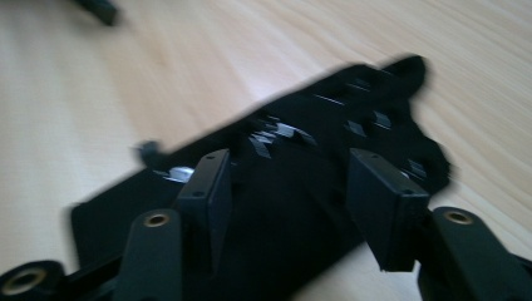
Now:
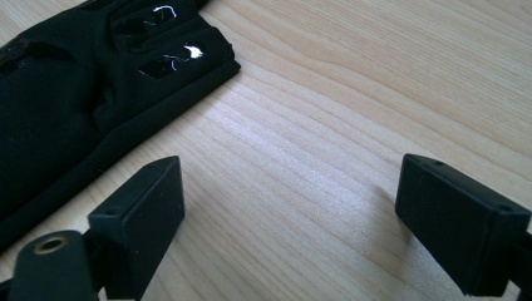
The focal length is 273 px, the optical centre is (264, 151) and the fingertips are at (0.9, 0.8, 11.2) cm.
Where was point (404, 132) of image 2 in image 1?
out of view
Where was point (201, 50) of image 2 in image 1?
[424, 168]
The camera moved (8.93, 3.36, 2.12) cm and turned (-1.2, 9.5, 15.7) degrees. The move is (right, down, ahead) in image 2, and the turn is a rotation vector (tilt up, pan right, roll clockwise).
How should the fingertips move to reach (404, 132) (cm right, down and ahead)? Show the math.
Same point in image 1: out of view, so can't triangulate
Depth: about 12.2 cm
Right of the camera = (x - centre x) * depth / focal length = (404 - 264) * 12.2 / 273 = 6.3 cm
Down from the camera = (y - centre y) * depth / focal length = (132 - 151) * 12.2 / 273 = -0.8 cm
From the fingertips = (right, down, depth) - fingertips = (6.3, -0.8, 12.2) - (0.9, 0.8, 11.2) = (5.4, -1.6, 1.0) cm
Between the fingers? no
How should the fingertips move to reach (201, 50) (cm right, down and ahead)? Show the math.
Same point in image 1: (424, 168)
Lens distortion: small
Corrected for the turn = (424, 168) rotated by (1.2, -9.5, -15.7) degrees = (367, 127)
Shift in x = 367 - 201 = 166 px
Pixels from centre = 367 - 264 = 103 px
Depth = (focal length * move right - pixels from centre * move ahead) / shift = (273 * 8.93 - 103 * 2.12) / 166 = (2437.89 - 218.36) / 166 = 2219.53 / 166 = 13.4 cm
Right of the camera = (x - centre x) * depth / focal length = (201 - 264) * 13.4 / 273 = -3.1 cm
Down from the camera = (y - centre y) * depth / focal length = (50 - 151) * 13.4 / 273 = -5.0 cm
From the fingertips = (right, down, depth) - fingertips = (-3.1, -5.0, 13.4) - (0.9, 0.8, 11.2) = (-4.0, -5.8, 2.2) cm
Between the fingers? no
